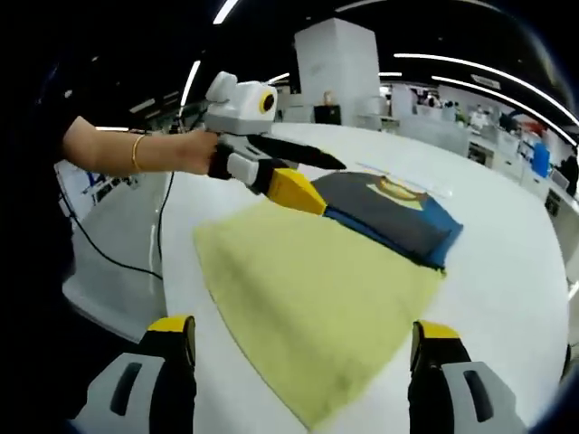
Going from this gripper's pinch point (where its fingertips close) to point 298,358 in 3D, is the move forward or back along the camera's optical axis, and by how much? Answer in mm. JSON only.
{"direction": "forward", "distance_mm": 28}

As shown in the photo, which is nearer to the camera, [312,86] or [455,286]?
[455,286]

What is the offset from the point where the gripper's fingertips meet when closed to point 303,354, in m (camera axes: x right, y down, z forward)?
(-0.007, 0.064, 0.030)

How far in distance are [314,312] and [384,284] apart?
9.2cm

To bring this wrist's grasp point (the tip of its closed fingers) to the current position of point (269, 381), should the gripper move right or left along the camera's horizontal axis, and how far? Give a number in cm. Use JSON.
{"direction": "left", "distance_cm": 3.9}

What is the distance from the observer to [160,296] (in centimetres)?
23.9

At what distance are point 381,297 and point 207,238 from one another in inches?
11.64

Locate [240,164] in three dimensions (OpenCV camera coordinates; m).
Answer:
(-0.051, -0.058, 0.153)

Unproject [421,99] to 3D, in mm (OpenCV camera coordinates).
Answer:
(3040, -3311, 3211)

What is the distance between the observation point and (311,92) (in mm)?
2658

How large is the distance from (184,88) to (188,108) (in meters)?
0.648

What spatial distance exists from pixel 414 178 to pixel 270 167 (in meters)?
0.453

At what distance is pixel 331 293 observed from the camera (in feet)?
0.697

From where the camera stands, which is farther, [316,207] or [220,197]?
[220,197]

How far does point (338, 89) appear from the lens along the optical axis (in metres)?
2.277

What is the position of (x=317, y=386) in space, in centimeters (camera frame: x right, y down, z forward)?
(1.7, 14.0, 13.1)

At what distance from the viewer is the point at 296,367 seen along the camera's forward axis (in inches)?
5.83

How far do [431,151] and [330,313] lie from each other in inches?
34.26

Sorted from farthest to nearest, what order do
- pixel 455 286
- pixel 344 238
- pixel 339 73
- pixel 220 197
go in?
pixel 339 73, pixel 220 197, pixel 344 238, pixel 455 286

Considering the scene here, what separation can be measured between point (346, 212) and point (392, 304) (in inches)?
7.27

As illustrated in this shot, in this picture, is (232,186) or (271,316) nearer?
(271,316)

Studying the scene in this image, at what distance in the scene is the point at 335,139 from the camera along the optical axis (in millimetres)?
831

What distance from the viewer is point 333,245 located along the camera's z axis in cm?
27.5

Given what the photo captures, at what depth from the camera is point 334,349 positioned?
0.159 m

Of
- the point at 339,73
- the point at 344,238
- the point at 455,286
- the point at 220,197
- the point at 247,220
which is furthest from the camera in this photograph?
the point at 339,73

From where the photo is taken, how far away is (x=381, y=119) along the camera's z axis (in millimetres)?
2386

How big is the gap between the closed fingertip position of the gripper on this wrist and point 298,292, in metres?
0.093
